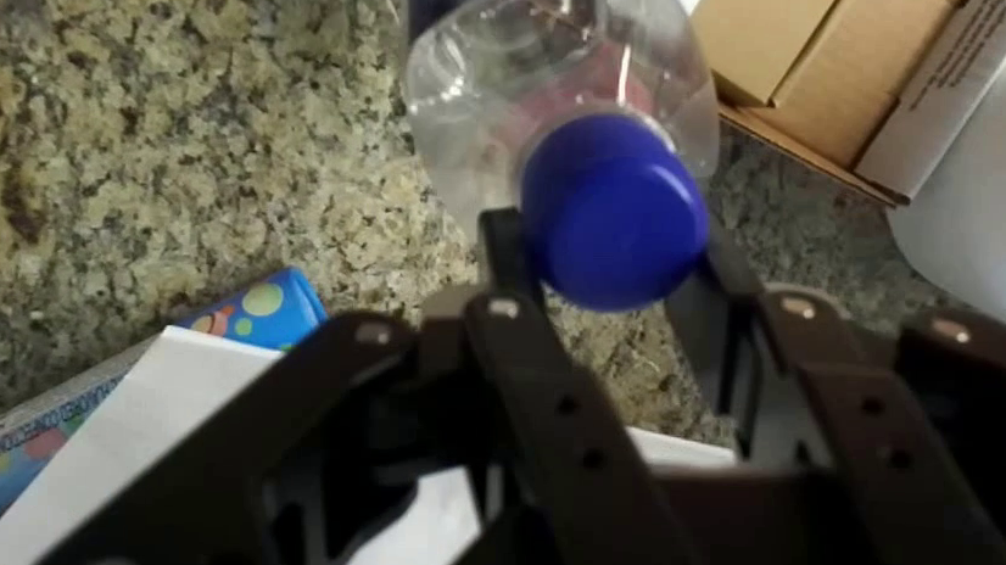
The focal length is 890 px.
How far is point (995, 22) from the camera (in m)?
0.36
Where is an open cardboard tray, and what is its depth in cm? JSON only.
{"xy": [909, 14], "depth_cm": 36.9}
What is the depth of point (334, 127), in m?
0.35
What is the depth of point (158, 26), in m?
0.34
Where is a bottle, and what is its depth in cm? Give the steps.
Position in the image: (540, 32)
Edge pixels: (420, 157), (700, 53)
Size in the image = √((700 − 420)² + (157 − 53)²) = 299 px
True size ≈ 6.5 cm
Distance from the camera = focal length × true size ÷ size in the image = 890 × 6.5 ÷ 299 = 19.3 cm
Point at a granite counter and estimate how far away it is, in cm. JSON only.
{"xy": [61, 111], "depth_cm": 33.8}
